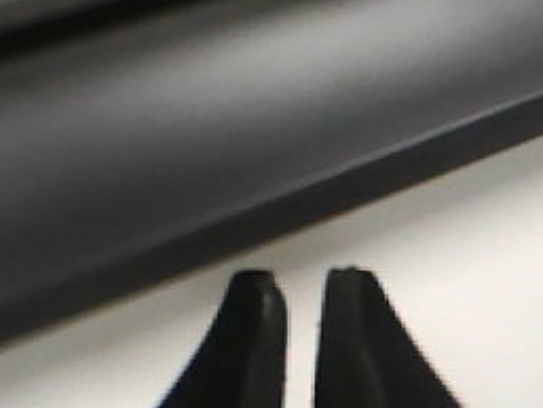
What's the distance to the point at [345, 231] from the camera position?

Approximately 508 mm

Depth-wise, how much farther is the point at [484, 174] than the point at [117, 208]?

Approximately 119 mm

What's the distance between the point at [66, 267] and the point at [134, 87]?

Approximately 74 mm

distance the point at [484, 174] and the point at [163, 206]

Approximately 191 mm

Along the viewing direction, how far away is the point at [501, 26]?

Approximately 463 mm

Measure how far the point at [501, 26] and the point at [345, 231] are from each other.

Approximately 124 mm

